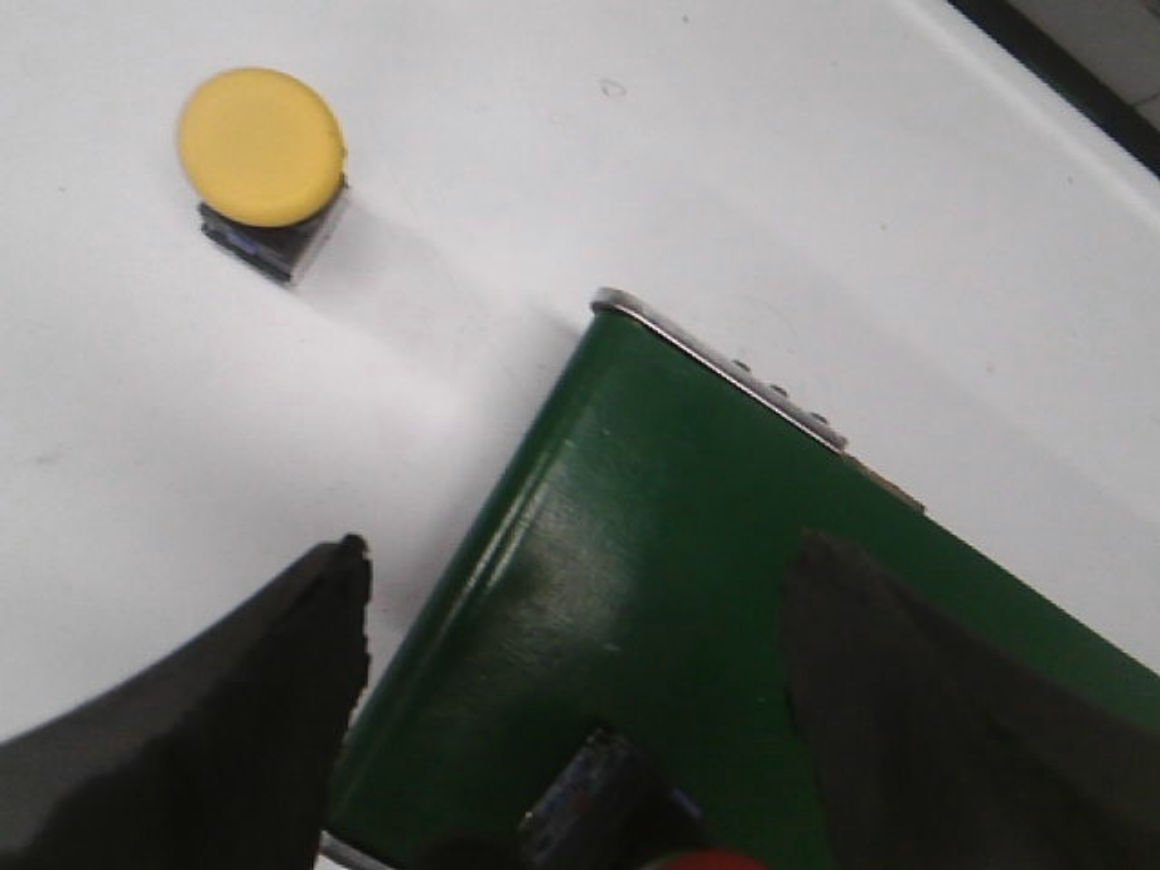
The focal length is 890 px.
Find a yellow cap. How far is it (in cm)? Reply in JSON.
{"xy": [260, 136], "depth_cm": 21.8}
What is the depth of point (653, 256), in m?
0.323
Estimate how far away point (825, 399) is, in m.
0.336
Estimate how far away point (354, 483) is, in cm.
29.0
